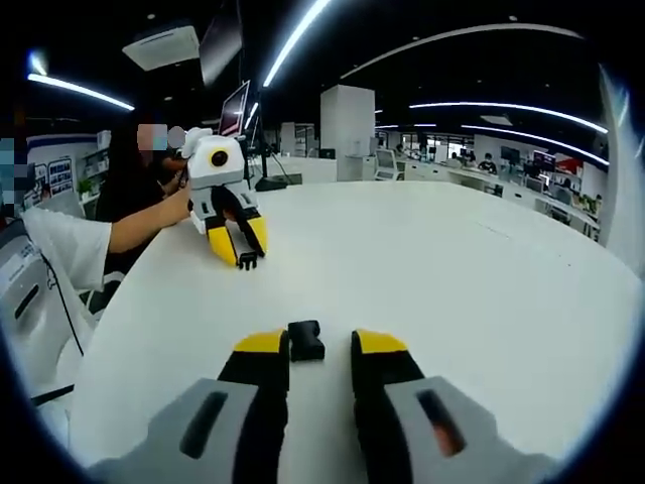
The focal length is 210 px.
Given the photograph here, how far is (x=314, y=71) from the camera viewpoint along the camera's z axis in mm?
3475

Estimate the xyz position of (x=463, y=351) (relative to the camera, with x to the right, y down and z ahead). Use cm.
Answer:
(9.3, 7.3, 10.2)

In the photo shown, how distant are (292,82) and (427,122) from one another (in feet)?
12.514

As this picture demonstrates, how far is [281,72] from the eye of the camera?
3.468 meters

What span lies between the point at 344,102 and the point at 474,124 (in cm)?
370.0

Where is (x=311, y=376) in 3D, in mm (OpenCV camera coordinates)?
(-5, 75, 100)

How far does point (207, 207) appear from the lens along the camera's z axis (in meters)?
0.229

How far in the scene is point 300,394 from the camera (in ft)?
0.291

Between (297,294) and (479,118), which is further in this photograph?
(479,118)

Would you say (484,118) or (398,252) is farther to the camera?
(484,118)

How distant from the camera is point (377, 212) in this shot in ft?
1.246

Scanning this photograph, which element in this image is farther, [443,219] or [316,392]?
[443,219]

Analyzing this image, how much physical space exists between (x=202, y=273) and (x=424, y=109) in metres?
6.421

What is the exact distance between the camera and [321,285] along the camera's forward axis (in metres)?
0.180

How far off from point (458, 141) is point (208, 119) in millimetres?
6734

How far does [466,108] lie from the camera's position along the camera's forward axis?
3.735 m

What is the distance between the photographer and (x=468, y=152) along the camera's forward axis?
4.493 meters

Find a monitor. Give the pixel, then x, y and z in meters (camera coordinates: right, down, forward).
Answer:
(237, 126), at (-0.335, -0.452, 0.709)
